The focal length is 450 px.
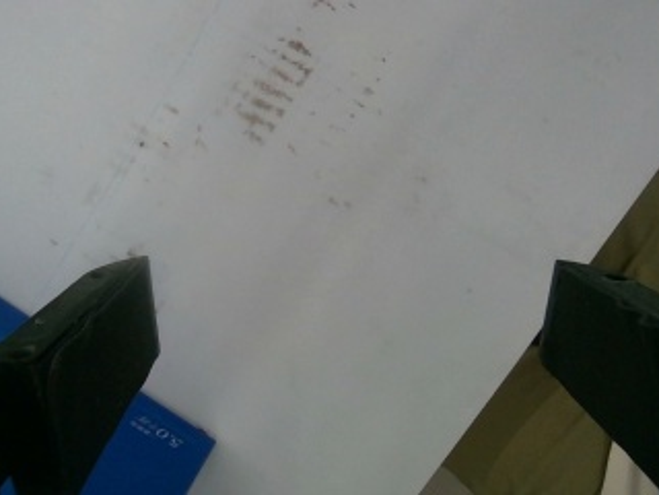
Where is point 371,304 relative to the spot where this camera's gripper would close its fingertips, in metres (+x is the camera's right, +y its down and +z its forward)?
(0.025, 0.032, 0.191)

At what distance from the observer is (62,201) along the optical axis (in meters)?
0.302

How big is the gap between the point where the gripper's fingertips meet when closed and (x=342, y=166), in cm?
19.7

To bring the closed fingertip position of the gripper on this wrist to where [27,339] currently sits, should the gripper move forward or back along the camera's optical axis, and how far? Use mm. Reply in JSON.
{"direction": "back", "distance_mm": 51}

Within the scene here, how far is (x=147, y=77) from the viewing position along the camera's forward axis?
0.298m

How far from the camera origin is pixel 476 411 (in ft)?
1.006

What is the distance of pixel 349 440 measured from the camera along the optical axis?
308 mm

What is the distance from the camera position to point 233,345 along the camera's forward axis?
305 mm

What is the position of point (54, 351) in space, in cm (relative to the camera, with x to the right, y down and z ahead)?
(-3.9, 1.5, 6.0)

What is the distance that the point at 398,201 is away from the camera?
11.87 inches

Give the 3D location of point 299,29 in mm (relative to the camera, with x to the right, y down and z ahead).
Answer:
(-20, -145, 297)

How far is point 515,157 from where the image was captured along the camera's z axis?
0.300 metres

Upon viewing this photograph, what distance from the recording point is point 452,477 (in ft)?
1.400

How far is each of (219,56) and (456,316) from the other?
0.778 ft

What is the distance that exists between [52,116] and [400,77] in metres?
0.242

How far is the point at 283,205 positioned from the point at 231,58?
105 mm

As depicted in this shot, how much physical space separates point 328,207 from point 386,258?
2.04 inches

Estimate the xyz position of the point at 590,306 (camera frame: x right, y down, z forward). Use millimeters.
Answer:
(47, 11, 84)

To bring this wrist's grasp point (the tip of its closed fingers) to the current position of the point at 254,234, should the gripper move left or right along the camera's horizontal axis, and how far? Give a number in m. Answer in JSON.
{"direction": "left", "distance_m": 0.055}

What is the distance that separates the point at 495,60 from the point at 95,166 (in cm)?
27.9

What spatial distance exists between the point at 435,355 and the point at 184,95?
24.6 centimetres

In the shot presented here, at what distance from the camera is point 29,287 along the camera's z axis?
0.997ft
